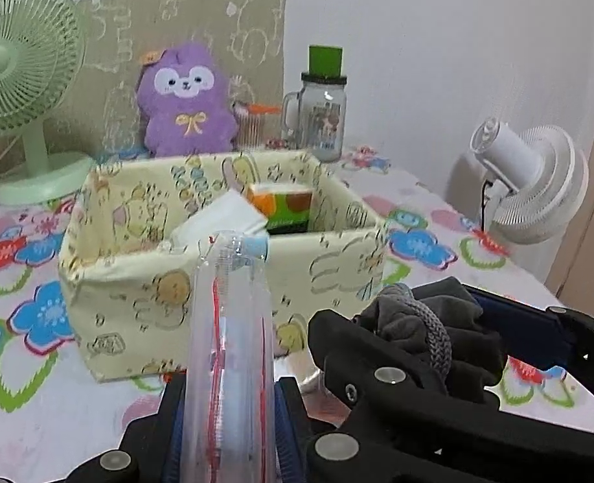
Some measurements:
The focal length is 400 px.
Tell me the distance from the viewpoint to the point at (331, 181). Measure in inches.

12.1 in

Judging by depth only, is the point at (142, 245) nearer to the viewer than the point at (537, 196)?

yes

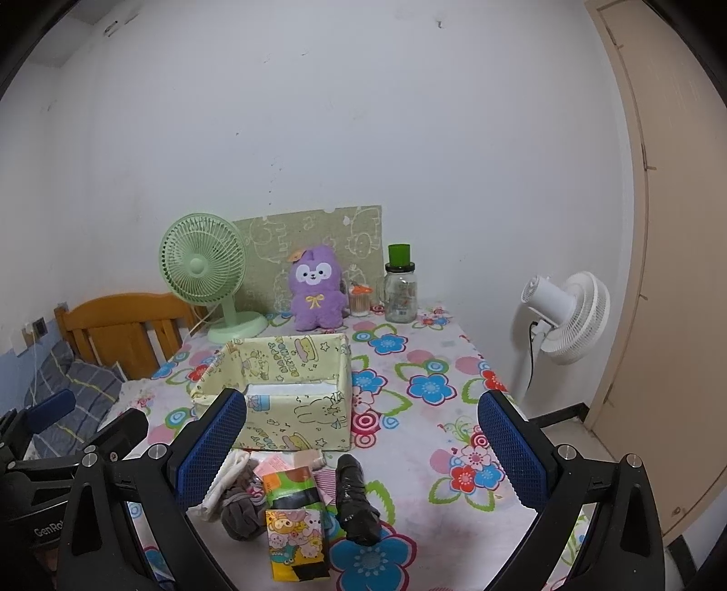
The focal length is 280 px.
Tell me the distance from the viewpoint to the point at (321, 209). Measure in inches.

28.2 in

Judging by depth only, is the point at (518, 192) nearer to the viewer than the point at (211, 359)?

no

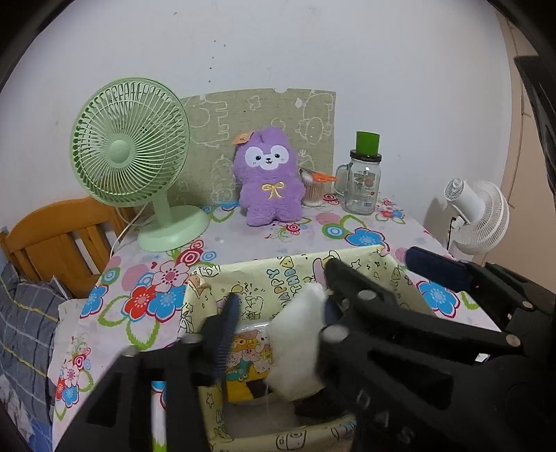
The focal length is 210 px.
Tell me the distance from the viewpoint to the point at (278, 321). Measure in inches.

7.3 in

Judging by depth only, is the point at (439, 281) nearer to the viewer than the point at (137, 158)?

yes

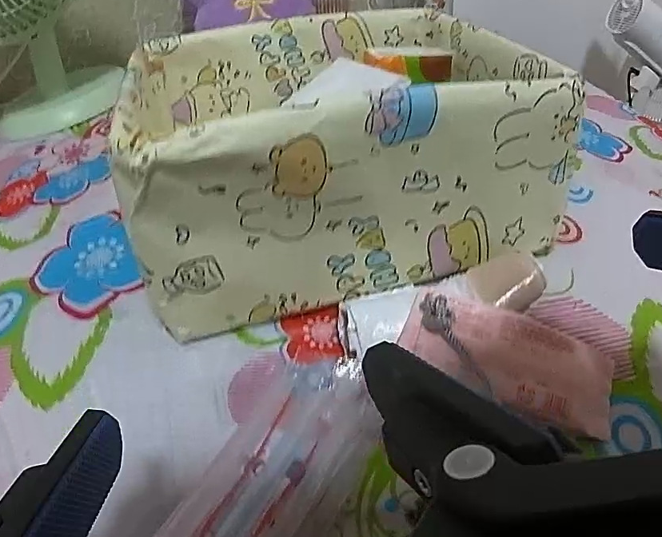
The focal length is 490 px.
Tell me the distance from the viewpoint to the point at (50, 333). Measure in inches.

8.6 in

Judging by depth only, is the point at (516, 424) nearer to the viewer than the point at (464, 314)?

yes

